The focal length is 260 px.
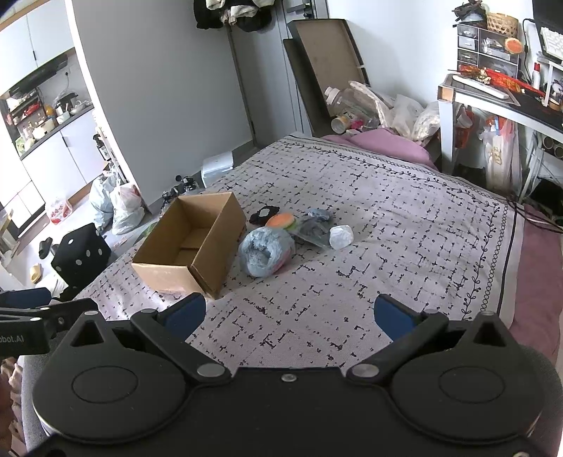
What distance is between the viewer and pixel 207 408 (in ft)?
0.141

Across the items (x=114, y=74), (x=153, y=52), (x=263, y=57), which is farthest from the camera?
(x=263, y=57)

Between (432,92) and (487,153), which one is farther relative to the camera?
(432,92)

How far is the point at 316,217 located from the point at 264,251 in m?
0.126

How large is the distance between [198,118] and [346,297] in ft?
4.959

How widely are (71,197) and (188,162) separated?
58.64 inches

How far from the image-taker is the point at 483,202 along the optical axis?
1.580 feet

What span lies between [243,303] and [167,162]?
1344 millimetres

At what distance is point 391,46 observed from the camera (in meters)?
0.826

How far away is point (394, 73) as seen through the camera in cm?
90.9

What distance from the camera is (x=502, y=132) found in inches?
24.12

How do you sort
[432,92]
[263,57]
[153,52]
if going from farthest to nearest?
[263,57]
[153,52]
[432,92]

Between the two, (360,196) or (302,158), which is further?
(302,158)

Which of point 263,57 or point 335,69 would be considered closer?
point 335,69

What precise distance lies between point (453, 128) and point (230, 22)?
123.7cm

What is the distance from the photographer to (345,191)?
59.7 centimetres

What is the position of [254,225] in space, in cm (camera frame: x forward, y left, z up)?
(57.8, 7.7, 1.3)

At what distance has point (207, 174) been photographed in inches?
58.30

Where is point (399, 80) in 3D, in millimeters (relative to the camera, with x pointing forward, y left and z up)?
(910, -469, 641)

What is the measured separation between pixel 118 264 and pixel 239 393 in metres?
0.648

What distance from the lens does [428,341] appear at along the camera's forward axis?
6.6 centimetres

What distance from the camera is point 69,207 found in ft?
5.868

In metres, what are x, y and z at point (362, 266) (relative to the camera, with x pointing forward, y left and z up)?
(0.430, -0.124, -0.060)
